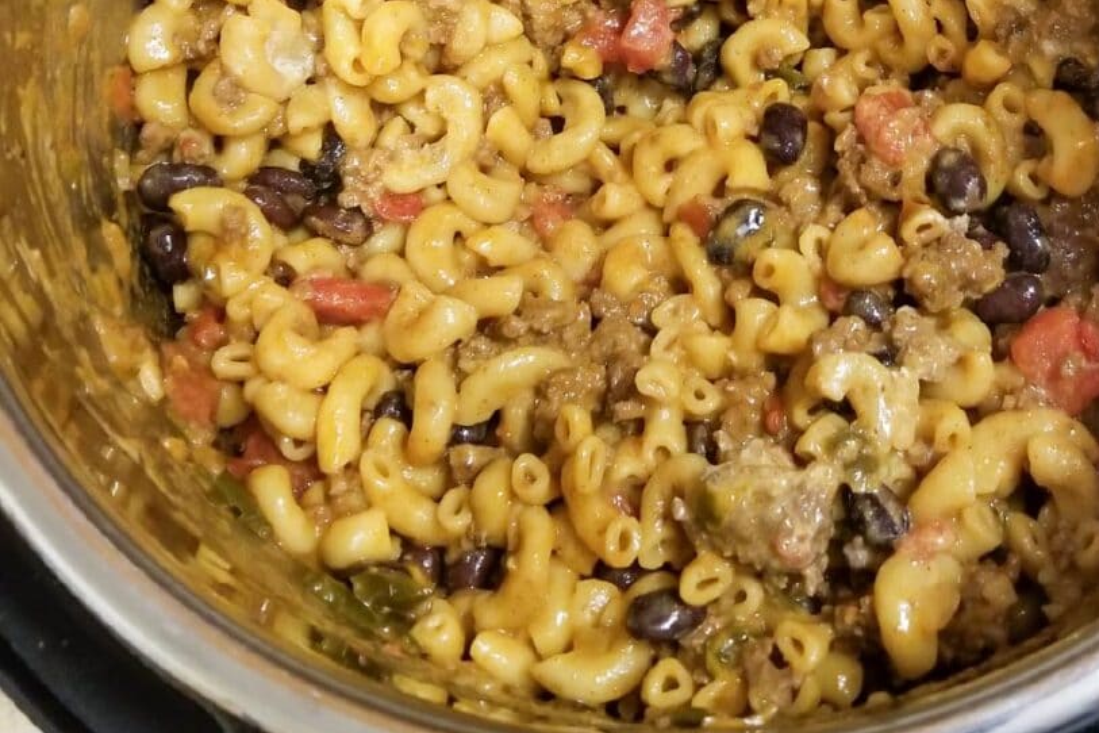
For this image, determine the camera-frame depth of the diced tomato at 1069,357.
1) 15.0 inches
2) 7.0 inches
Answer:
1)
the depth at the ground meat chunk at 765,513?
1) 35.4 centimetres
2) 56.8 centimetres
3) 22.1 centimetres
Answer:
1)
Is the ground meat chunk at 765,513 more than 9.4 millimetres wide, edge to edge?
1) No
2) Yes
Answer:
2)
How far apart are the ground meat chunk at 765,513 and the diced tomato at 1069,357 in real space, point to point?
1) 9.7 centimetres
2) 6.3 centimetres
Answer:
2)
